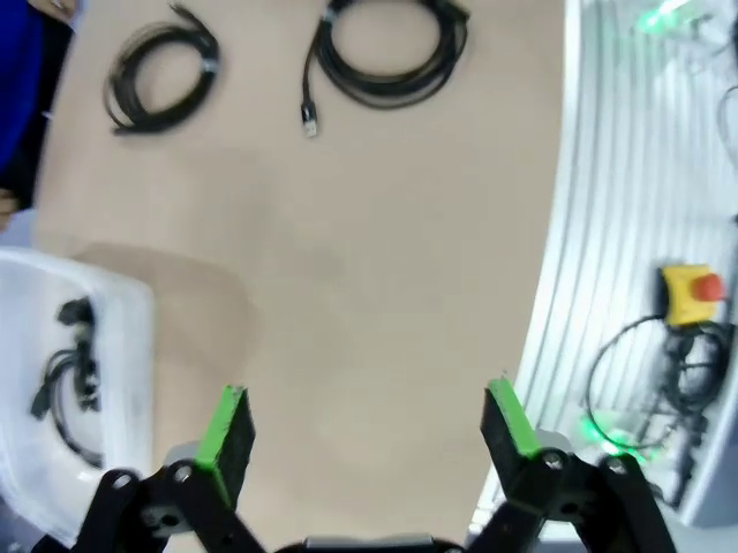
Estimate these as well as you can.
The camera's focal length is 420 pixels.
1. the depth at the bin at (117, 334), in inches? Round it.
12 in
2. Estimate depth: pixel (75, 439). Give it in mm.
424 mm
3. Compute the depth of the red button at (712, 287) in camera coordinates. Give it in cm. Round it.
41 cm
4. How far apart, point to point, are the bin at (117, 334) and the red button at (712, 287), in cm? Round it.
66 cm
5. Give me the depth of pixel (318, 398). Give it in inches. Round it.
16 in
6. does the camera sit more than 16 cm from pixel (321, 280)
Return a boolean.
True
